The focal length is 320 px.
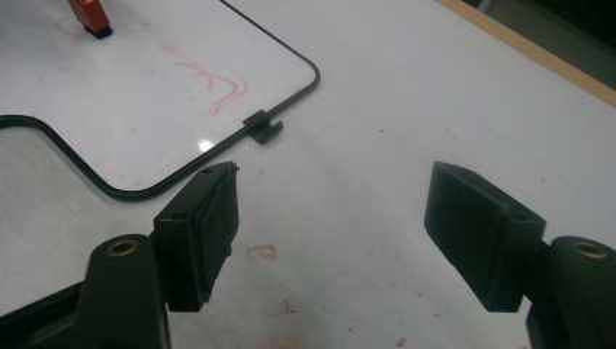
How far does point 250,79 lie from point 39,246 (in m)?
0.14

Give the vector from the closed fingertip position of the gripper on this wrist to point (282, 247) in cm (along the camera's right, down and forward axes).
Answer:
(-2.1, 2.7, 4.1)

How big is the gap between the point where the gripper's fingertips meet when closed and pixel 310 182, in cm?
6.7

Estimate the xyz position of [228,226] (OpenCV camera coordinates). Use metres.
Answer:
(-0.023, 0.015, 0.093)

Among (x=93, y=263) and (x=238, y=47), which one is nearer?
(x=93, y=263)

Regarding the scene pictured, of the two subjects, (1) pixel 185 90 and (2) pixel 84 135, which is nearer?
(2) pixel 84 135

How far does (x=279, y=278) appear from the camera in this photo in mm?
145

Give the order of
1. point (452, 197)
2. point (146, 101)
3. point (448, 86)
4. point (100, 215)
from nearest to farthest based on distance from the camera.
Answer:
point (452, 197) < point (100, 215) < point (146, 101) < point (448, 86)

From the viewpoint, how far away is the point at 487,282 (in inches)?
3.02

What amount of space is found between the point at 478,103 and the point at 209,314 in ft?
0.83

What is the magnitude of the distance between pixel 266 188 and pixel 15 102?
136 millimetres

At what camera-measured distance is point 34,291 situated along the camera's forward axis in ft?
0.40

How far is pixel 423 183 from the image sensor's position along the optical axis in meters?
0.20

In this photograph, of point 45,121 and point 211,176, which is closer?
point 211,176

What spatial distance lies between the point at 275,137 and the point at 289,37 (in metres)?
0.11

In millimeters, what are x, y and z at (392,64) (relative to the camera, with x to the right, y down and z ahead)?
(72, -93, 264)

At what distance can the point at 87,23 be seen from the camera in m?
0.19

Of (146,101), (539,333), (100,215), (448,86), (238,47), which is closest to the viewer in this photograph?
(539,333)

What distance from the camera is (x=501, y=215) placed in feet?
0.24

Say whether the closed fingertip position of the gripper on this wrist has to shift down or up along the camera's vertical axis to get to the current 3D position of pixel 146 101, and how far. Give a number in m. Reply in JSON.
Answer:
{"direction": "up", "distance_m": 0.051}

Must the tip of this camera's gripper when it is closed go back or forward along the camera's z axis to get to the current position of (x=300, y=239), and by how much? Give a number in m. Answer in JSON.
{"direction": "forward", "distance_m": 0.046}

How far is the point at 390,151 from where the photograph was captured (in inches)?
8.12

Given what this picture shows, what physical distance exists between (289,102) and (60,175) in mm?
130

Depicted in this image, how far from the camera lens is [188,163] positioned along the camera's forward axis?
16.4 centimetres

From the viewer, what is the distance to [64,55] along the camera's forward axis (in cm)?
18.5

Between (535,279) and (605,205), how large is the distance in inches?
8.96

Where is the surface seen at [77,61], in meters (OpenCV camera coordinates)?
(-0.135, -0.067, 0.185)
